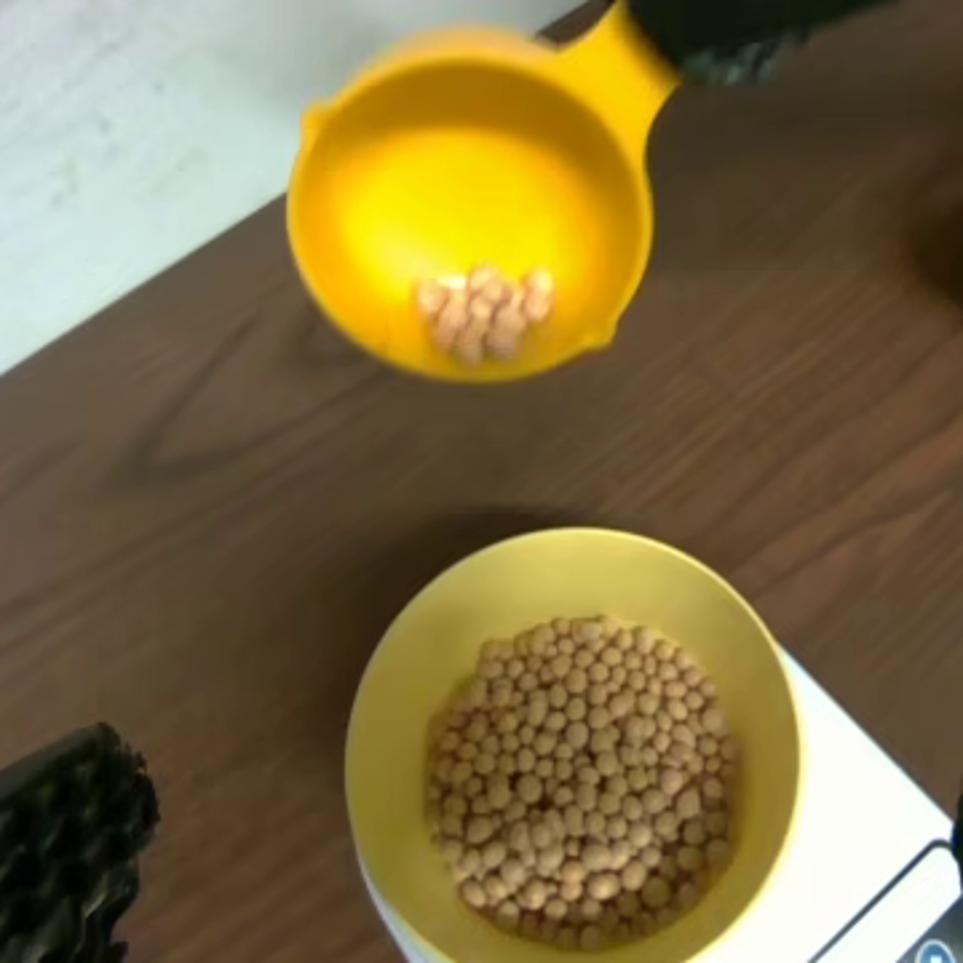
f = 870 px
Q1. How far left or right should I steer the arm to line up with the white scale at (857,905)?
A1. right by 8.7 centimetres

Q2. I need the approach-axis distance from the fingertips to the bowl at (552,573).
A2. 15.6 centimetres

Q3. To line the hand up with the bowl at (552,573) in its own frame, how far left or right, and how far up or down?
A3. left by 0.2 centimetres and down by 7.0 centimetres

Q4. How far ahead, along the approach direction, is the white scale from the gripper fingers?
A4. 10.2 centimetres

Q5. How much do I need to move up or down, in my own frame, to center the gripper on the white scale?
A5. down by 15.1 centimetres

